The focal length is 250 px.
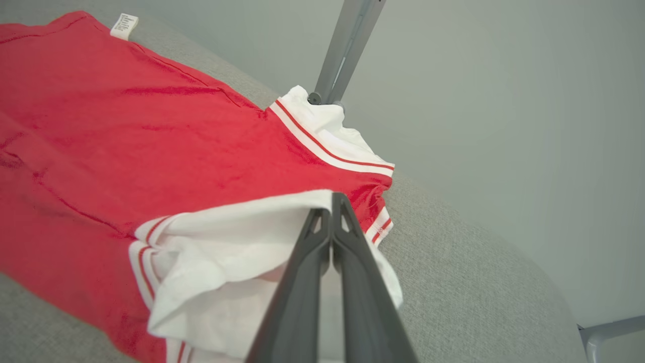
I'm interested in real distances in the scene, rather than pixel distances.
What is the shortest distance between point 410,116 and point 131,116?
0.483 meters

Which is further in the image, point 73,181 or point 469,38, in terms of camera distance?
point 469,38

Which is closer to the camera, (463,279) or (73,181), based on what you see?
(73,181)

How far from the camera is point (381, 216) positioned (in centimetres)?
23.2

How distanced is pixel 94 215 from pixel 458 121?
0.557 m

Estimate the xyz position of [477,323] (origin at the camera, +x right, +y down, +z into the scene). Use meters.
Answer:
(0.142, 0.131, 0.221)

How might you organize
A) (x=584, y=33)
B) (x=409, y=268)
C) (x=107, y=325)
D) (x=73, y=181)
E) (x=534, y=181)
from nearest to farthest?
(x=107, y=325), (x=73, y=181), (x=409, y=268), (x=584, y=33), (x=534, y=181)

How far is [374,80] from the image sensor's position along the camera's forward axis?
523 millimetres

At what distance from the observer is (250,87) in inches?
12.92

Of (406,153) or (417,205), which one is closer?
(417,205)

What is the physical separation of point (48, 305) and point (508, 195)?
0.686 metres

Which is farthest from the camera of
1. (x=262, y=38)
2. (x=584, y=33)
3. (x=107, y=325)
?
(x=262, y=38)

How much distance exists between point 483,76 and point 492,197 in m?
0.267

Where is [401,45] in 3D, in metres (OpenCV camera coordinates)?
(0.150, -0.255, 0.464)

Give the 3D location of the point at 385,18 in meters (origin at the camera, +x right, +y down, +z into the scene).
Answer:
(0.117, -0.299, 0.452)

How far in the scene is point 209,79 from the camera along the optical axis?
0.943 ft

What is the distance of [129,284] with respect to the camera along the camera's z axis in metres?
0.139

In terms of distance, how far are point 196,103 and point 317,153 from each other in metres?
0.139

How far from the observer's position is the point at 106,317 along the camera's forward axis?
0.130 metres

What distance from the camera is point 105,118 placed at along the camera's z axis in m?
0.209

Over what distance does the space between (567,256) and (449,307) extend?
57.1 centimetres

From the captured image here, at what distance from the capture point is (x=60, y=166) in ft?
0.559

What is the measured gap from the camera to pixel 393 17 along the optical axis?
1.463ft
